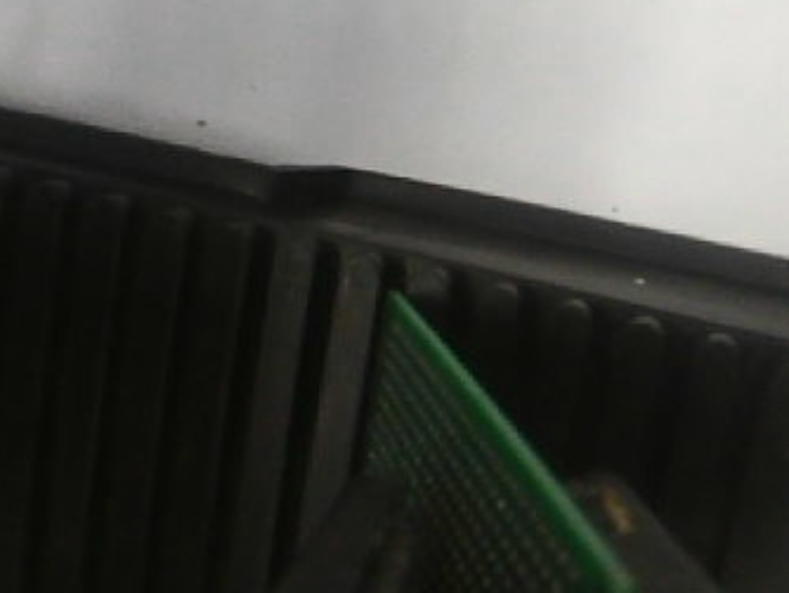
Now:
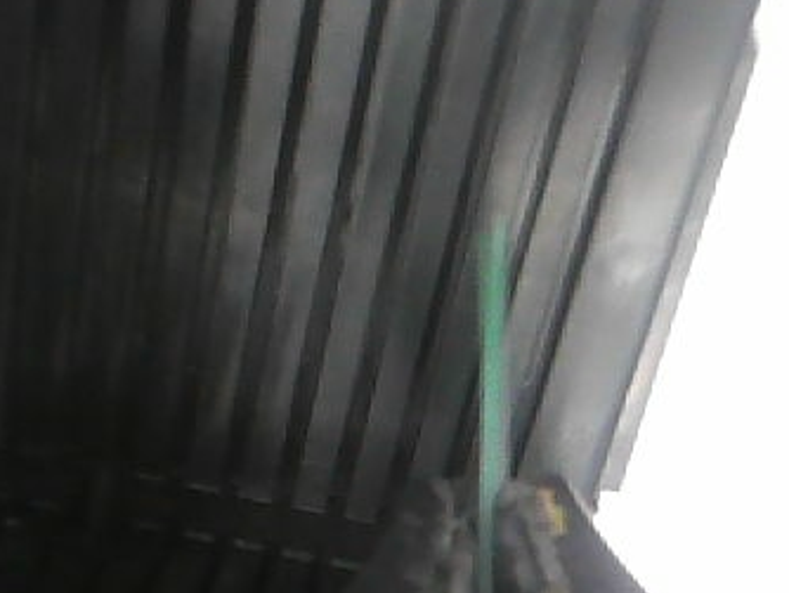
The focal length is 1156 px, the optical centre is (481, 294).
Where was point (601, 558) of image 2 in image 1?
on the gripper
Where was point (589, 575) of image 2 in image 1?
on the gripper
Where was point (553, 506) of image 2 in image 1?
on the gripper
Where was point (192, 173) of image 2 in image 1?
out of view
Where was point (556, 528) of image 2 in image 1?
on the gripper
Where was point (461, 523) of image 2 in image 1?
on the gripper
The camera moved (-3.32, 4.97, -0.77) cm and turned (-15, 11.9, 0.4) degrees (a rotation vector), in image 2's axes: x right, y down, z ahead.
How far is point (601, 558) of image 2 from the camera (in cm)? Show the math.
In image 1: it moves with the camera, so can't triangulate
Depth by eye: about 9.8 cm
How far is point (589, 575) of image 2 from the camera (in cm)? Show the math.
In image 1: it moves with the camera, so can't triangulate
Depth by eye: about 9.4 cm
